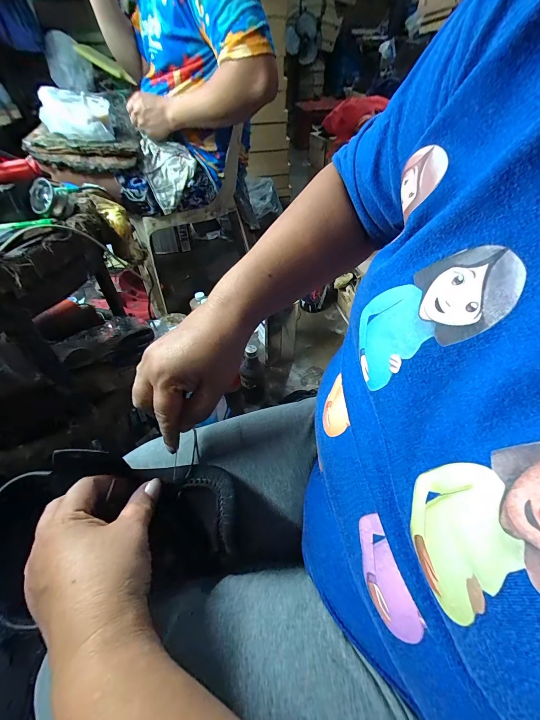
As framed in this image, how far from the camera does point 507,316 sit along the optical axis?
0.430 ft

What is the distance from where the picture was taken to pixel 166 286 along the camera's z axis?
133.6 centimetres

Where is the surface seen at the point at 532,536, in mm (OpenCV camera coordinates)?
(78, 53, 92)

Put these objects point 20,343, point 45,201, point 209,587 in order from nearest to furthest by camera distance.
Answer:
point 209,587 → point 20,343 → point 45,201

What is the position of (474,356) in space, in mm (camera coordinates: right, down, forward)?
(90, -2, 137)

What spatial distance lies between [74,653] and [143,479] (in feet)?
0.43

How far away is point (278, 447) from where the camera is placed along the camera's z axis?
1.005 feet

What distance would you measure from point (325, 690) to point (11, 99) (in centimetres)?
182.1

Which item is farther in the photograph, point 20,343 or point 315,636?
point 20,343

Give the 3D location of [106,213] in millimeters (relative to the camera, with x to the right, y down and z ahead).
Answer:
(-254, -228, 481)

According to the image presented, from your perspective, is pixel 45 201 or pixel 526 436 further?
pixel 45 201

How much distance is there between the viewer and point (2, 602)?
24.4 cm

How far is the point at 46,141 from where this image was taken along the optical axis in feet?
2.31

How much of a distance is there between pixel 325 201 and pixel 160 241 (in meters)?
1.35

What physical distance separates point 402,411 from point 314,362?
0.86 m

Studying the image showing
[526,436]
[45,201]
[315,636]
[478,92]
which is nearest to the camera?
[526,436]

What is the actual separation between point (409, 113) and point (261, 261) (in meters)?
0.14

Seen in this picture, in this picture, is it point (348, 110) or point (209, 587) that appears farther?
point (348, 110)

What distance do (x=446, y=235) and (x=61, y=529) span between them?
28.0 centimetres

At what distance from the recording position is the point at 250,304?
265mm

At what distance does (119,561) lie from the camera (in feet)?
0.61

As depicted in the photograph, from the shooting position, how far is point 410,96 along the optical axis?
0.21 metres

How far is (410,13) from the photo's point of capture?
5.805ft
